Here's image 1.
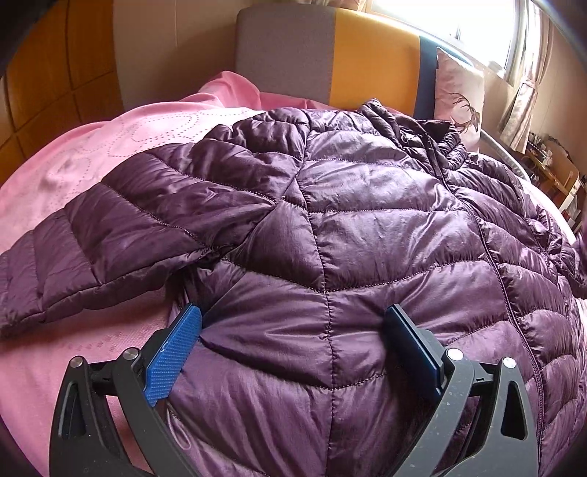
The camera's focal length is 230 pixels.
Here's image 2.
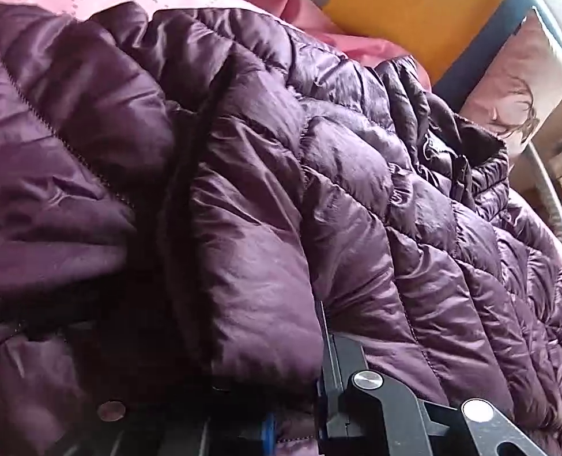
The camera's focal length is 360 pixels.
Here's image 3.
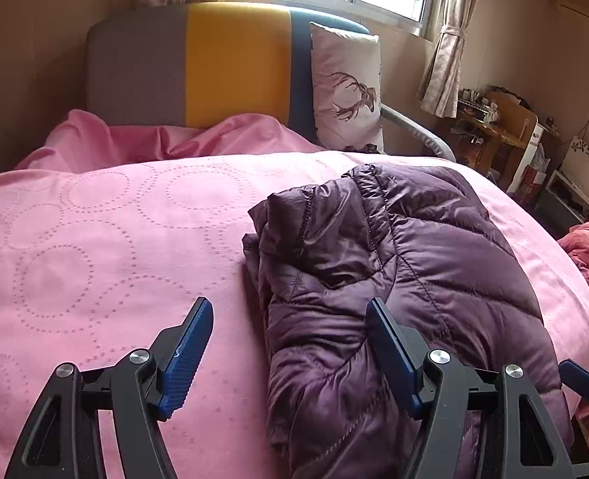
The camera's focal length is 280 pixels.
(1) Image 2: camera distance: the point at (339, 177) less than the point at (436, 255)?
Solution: Yes
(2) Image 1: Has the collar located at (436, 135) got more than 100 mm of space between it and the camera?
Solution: Yes
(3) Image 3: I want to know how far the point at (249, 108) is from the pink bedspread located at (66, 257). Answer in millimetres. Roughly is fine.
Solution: 843 mm
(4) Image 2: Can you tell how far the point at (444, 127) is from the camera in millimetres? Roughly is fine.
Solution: 305 mm
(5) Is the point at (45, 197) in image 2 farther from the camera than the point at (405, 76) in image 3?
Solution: No
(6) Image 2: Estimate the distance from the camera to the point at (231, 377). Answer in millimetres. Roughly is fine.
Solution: 72 mm
